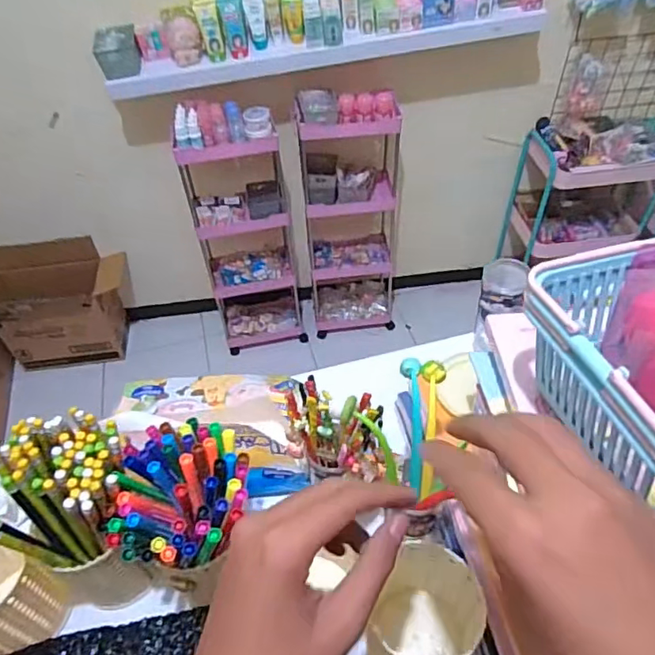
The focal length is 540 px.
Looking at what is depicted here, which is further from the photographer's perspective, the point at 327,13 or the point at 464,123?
the point at 464,123

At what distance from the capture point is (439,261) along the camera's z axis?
2155 millimetres

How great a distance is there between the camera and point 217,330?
6.897 ft

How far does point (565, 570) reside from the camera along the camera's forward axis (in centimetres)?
20.1

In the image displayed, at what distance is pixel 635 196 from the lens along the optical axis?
1957 mm

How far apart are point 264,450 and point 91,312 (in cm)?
156.4

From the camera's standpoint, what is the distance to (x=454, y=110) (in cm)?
181.8

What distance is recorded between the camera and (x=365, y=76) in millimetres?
1737

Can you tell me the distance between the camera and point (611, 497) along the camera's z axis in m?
0.217

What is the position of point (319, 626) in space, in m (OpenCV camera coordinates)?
(-0.004, 0.152, 0.273)

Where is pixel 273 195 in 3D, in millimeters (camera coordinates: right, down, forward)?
(-175, -424, 1738)

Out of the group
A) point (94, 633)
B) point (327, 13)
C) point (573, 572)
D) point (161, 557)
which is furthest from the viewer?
point (327, 13)

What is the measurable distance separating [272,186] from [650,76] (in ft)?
4.050

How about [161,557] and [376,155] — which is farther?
[376,155]

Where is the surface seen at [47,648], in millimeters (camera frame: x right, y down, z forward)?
(-231, 265, 445)

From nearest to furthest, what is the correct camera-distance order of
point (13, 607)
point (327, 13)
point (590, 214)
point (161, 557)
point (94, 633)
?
point (161, 557) < point (13, 607) < point (94, 633) < point (327, 13) < point (590, 214)

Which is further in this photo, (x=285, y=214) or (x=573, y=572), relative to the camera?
(x=285, y=214)

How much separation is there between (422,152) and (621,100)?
2.133ft

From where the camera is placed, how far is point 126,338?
2.115 metres

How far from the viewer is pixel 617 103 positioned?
1.756m

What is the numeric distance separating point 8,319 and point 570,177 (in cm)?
191.4

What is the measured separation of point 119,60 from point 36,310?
0.867 m

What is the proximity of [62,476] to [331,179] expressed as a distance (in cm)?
148.1
